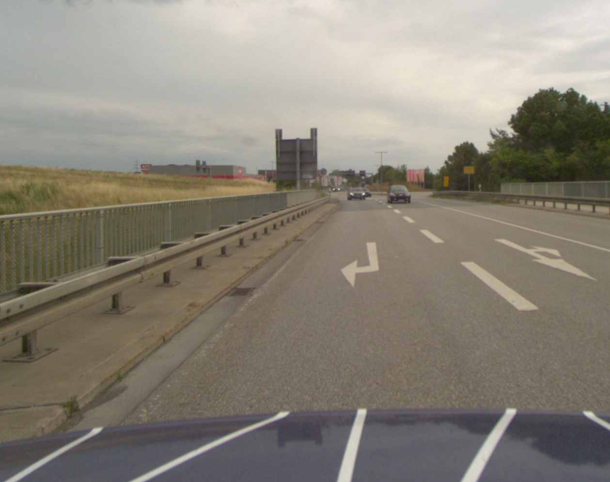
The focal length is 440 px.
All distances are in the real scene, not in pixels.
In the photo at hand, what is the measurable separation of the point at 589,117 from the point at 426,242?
44573 mm

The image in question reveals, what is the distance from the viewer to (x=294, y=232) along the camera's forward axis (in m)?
14.6

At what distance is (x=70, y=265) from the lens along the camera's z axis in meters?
6.25

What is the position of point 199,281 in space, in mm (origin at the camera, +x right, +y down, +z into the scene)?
(-1684, 632, 7757)

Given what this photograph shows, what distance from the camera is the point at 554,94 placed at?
46537 millimetres

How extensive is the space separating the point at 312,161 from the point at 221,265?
98.1 feet

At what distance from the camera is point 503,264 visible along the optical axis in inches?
317

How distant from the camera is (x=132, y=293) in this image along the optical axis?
17.0 ft

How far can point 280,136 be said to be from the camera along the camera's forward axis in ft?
126

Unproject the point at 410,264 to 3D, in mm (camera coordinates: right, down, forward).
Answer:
(2122, 458, 8587)

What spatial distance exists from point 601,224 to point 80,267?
570 inches

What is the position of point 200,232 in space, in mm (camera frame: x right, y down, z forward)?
(-2333, -239, 10660)

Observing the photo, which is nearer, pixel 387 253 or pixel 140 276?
pixel 140 276

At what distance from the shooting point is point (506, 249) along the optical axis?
9.56m

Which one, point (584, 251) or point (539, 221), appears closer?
point (584, 251)

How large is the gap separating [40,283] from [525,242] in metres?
9.72

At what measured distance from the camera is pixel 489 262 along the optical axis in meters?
8.28

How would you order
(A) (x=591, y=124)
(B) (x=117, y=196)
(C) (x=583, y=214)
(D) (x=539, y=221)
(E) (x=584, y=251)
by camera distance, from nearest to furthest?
(E) (x=584, y=251) → (D) (x=539, y=221) → (C) (x=583, y=214) → (B) (x=117, y=196) → (A) (x=591, y=124)

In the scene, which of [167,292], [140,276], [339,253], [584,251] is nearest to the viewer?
[140,276]

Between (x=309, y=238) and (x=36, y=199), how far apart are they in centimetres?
3404

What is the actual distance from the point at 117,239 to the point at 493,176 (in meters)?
40.8

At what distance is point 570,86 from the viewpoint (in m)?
47.4

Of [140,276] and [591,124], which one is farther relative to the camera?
[591,124]
